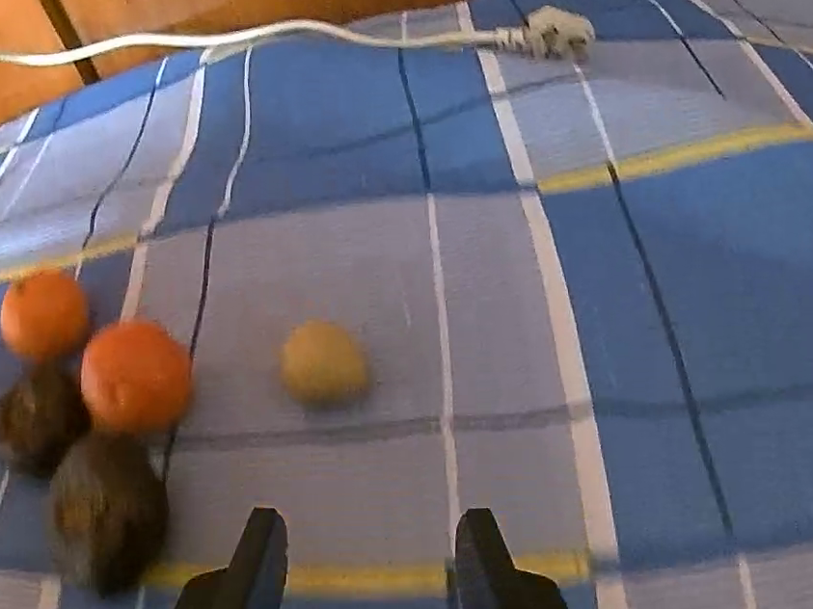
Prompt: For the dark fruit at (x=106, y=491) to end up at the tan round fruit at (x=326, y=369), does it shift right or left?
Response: Right

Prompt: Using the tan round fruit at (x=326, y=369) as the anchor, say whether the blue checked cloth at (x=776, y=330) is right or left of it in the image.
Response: Right

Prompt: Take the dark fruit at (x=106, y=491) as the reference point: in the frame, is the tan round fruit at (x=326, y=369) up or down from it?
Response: Up

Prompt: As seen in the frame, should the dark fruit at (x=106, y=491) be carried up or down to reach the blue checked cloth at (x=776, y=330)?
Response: Up

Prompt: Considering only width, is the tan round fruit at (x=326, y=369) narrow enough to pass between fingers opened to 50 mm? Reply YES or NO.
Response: YES

